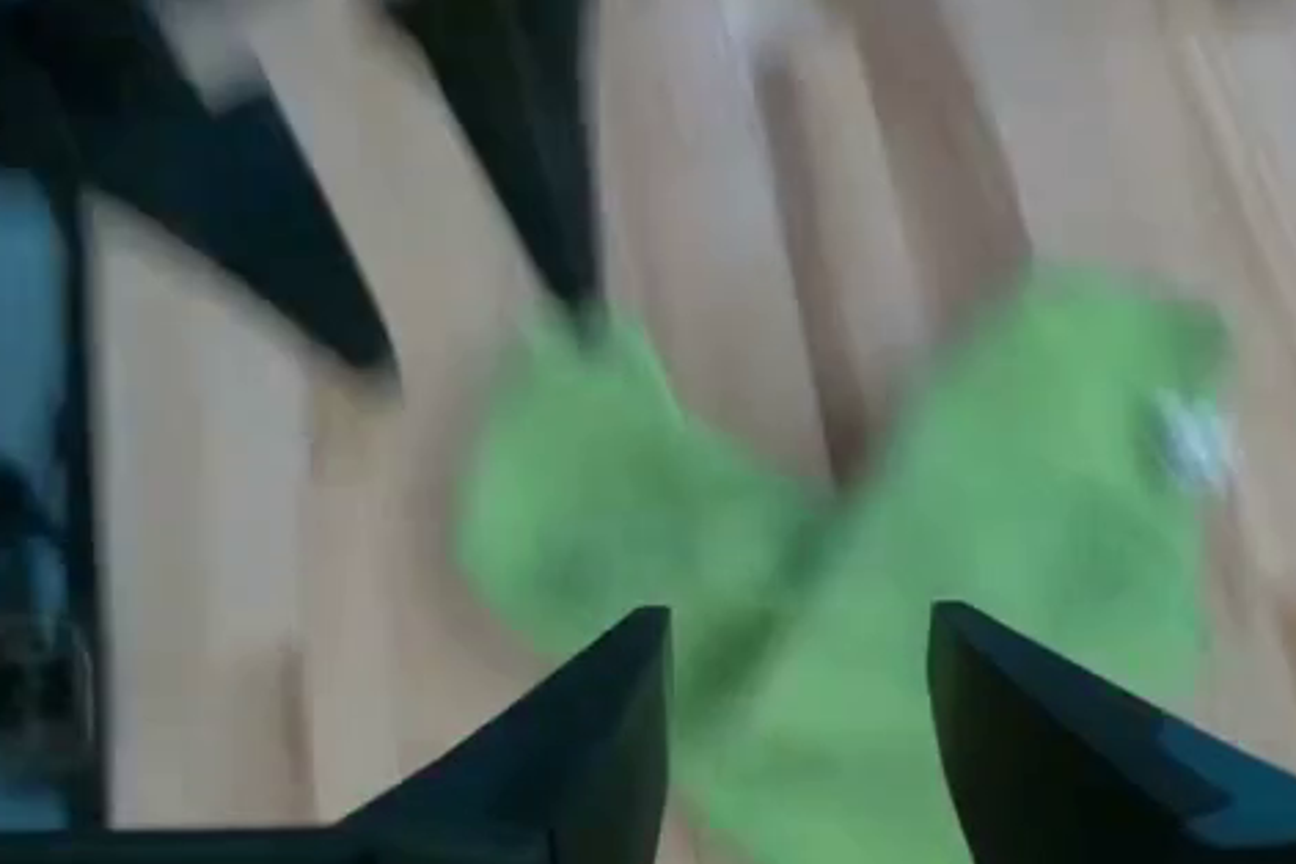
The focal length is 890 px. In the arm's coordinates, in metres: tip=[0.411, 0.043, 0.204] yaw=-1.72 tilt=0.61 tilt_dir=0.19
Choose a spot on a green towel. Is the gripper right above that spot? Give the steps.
Green towel: pixel (1024, 510)
Going straight down, the gripper lands at: (883, 667)
Error right in the picture ≈ 0.049 m
Error up in the picture ≈ 0.052 m
Picture right, in the arm's axes = (cos(yaw), sin(yaw)) = (cos(-1.72), sin(-1.72)) = (-0.149, -0.989)
Picture up, in the arm's axes = (-sin(yaw), cos(yaw)) = (0.989, -0.149)
Move = error right × picture right + error up × picture up = 0.049 × (-0.149, -0.989) + 0.052 × (0.989, -0.149) = (0.044, -0.056) m
Goal = tip + move = (0.411, 0.043) + (0.044, -0.056) = (0.455, -0.013) m
Length of the move = √(0.044² + (-0.056)²) = 0.071 m
Lined up (within 0.02 m)? 0.071 ≥ 0.02, so no
